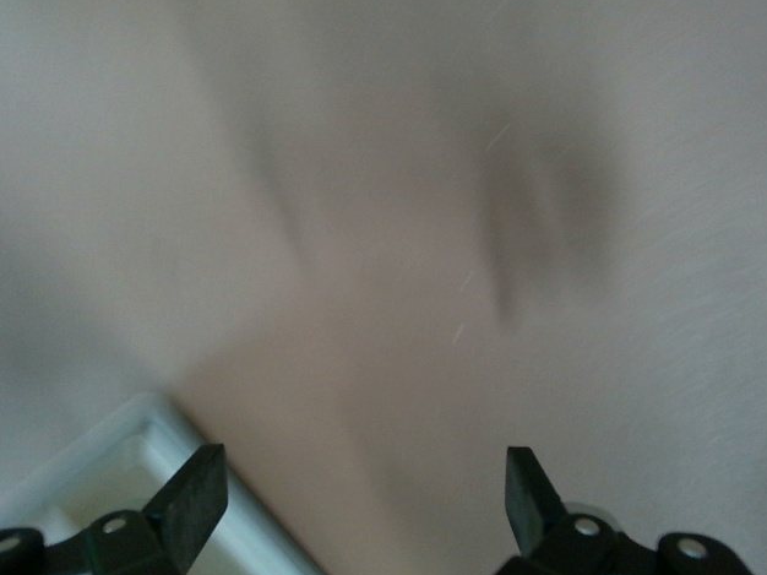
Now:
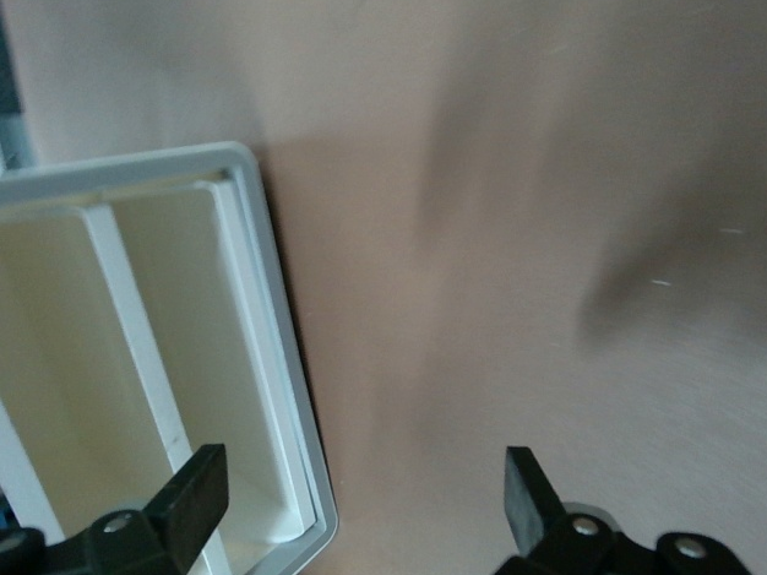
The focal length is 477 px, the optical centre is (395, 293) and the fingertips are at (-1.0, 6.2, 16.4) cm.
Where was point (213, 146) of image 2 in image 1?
[126, 404]
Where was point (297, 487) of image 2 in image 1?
out of view
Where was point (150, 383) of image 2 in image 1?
out of view
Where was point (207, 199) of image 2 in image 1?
[137, 447]
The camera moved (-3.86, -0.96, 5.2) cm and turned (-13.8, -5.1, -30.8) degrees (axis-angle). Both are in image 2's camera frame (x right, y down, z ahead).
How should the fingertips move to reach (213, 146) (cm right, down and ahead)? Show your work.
In image 1: (126, 404)
Lens distortion: small, but the parallax is too slight for a reliable depth
Depth by eye ≈ 25.7 cm
Right of the camera = (x - centre x) * depth / focal length = (213 - 395) * 25.7 / 477 = -9.8 cm
Down from the camera = (y - centre y) * depth / focal length = (146 - 293) * 25.7 / 477 = -7.9 cm
Offset = (right, down, depth) - fingertips = (-9.8, -7.9, 25.7) - (-1.0, 6.2, 16.4) = (-8.8, -14.1, 9.3) cm
Between the fingers? no
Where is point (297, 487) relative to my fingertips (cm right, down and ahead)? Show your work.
In image 1: out of view, so can't triangulate
Depth by eye ≈ 32.9 cm
Right of the camera ≈ -6.9 cm
Down from the camera ≈ 13.5 cm
Offset = (right, down, depth) - fingertips = (-6.9, 13.5, 32.9) - (-1.0, 6.2, 16.4) = (-5.9, 7.3, 16.5) cm
Between the fingers? no
